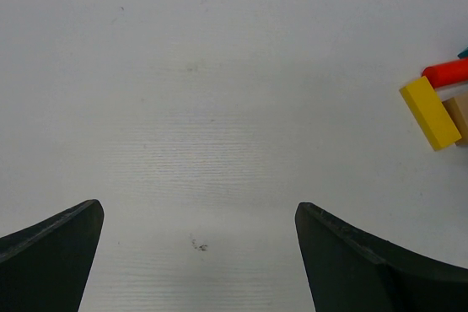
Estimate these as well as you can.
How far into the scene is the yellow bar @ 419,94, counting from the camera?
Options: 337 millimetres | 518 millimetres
337 millimetres
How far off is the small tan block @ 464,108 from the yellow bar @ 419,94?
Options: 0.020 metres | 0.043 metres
0.043 metres
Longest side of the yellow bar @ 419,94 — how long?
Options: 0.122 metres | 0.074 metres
0.074 metres
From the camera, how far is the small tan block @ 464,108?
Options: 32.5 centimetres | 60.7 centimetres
32.5 centimetres
